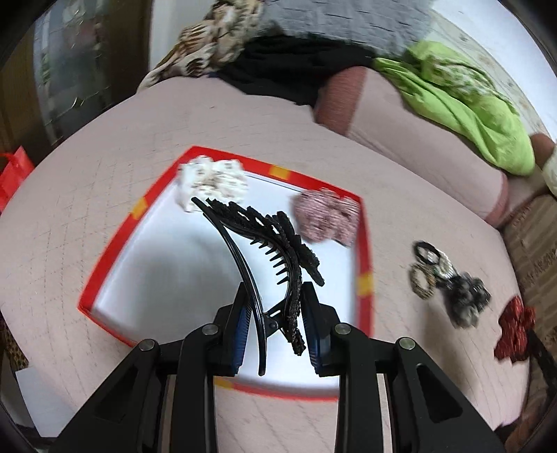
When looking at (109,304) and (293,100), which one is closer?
(109,304)

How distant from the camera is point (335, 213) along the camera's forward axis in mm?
252

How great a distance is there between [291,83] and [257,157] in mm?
362

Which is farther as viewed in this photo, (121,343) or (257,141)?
(257,141)

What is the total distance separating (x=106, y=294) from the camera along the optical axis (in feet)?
0.51

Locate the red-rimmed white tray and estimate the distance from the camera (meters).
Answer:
[364,244], 0.250 meters

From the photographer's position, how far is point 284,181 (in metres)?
0.30

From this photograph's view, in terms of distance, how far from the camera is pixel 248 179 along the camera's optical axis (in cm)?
29.4

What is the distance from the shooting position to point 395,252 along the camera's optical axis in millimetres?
292

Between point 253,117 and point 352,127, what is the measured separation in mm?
271

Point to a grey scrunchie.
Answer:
(465, 302)

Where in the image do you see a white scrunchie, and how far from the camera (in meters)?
(212,181), 0.239 meters

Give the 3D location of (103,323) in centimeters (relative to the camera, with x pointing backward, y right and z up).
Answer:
(-13.6, -16.1, -8.3)

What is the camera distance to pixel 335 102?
0.49 metres

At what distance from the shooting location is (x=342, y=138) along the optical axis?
49.4 centimetres

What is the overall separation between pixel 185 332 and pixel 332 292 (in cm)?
15.7

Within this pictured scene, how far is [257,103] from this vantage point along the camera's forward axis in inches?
18.63

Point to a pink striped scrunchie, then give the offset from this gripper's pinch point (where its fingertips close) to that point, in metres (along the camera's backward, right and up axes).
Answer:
(326, 220), offset (-0.113, 0.058, 0.050)

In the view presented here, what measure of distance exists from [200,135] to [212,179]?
0.583ft

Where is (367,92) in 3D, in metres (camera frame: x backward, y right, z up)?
(-0.448, 0.242, 0.377)

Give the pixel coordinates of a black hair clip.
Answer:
(265, 251)

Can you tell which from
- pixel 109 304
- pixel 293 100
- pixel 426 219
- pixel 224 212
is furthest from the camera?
pixel 293 100

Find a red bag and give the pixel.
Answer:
(12,170)
